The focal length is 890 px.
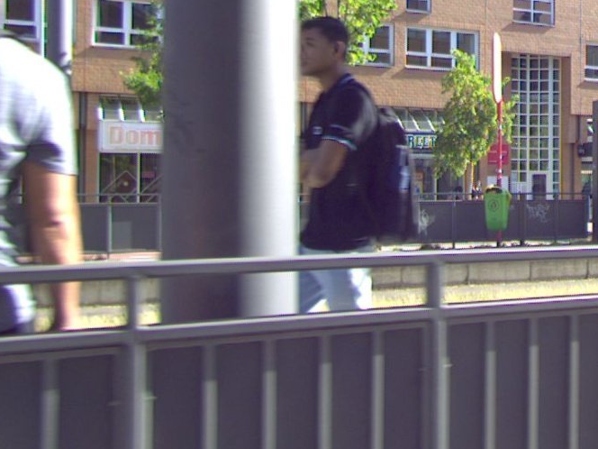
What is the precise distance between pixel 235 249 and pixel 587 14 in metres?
39.5

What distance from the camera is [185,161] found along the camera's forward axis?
2.25 meters

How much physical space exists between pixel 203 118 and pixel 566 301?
7.57 metres

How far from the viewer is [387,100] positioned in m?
3.41

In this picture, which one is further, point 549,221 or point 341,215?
point 549,221

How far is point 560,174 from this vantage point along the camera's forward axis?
39.1 metres

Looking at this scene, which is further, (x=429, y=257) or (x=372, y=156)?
(x=372, y=156)

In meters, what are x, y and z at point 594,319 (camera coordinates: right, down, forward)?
(2.94, 0.95, 8.60)

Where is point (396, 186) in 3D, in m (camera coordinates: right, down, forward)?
(0.37, -0.14, 3.40)

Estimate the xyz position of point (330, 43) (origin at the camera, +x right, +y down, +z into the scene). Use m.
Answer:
(0.11, -0.62, 3.23)

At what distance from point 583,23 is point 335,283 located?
38.2 metres

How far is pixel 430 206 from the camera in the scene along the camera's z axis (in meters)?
3.39

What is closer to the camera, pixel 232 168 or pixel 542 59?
pixel 232 168

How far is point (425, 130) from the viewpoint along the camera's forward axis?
11.0 feet

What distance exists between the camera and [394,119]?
3383 millimetres

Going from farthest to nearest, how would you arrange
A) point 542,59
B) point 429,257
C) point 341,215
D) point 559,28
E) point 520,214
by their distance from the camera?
point 542,59, point 559,28, point 520,214, point 341,215, point 429,257

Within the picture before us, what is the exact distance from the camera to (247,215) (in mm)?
2273

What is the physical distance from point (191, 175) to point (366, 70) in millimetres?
1301

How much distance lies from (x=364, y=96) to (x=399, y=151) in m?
0.26

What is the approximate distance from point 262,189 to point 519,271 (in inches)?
419

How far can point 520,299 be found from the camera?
30.6 feet

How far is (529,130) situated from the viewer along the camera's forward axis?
39.3m

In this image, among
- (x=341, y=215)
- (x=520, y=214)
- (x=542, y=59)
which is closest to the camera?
(x=341, y=215)
